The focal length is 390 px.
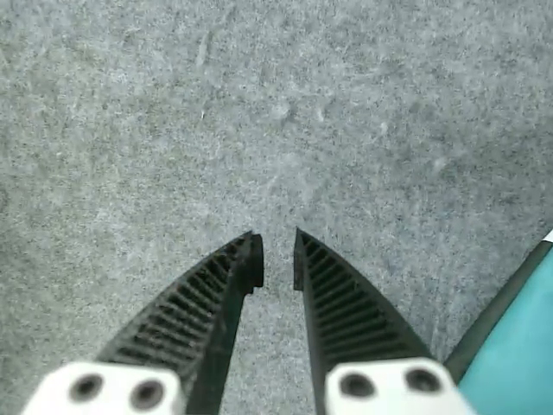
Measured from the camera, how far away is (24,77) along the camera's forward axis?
0.25 meters

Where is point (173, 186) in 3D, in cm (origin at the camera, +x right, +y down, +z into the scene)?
(-6.0, -0.9, 23.8)

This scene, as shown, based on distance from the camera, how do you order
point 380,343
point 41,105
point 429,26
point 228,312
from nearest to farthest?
point 380,343, point 228,312, point 429,26, point 41,105

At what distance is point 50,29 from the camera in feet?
0.80

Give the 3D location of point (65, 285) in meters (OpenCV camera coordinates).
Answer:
(-0.131, 0.053, 0.249)

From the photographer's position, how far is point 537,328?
7.66 inches

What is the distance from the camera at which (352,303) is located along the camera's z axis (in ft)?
0.33

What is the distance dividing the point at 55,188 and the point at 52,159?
0.02m

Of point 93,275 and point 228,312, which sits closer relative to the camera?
point 228,312

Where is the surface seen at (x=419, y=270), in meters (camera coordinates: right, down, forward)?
(0.085, 0.039, 0.226)

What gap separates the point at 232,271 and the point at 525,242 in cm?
18.6

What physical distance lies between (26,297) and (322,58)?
9.33 inches

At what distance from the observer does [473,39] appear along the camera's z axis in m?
0.21

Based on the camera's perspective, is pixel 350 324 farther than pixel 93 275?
No

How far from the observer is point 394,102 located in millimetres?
220

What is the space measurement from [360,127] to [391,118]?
1.8 cm

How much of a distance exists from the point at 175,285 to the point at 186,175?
13.8 centimetres

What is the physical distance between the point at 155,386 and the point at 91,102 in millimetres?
210

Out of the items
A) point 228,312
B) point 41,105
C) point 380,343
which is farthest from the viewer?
point 41,105

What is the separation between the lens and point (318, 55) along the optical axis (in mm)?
224

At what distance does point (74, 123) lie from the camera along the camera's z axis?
242 millimetres

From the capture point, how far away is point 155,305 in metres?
0.10

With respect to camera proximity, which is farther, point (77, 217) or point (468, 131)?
point (77, 217)
